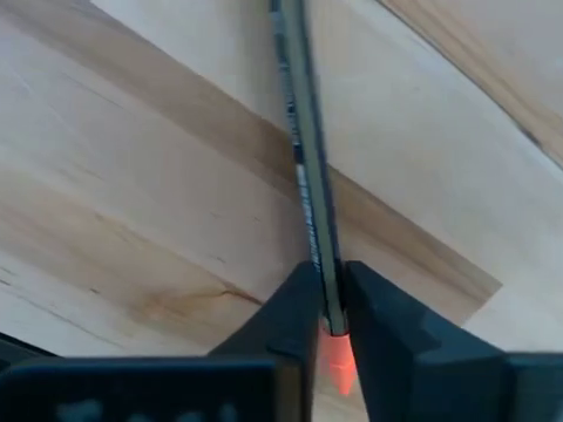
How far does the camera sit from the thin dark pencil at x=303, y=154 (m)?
0.092 m
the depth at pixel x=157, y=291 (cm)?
11.5 cm
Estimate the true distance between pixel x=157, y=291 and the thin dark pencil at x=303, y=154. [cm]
6.1 cm
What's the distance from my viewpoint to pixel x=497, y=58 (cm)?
9.0 cm
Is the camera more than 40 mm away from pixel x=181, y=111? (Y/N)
Y
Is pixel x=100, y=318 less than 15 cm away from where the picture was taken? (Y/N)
Y
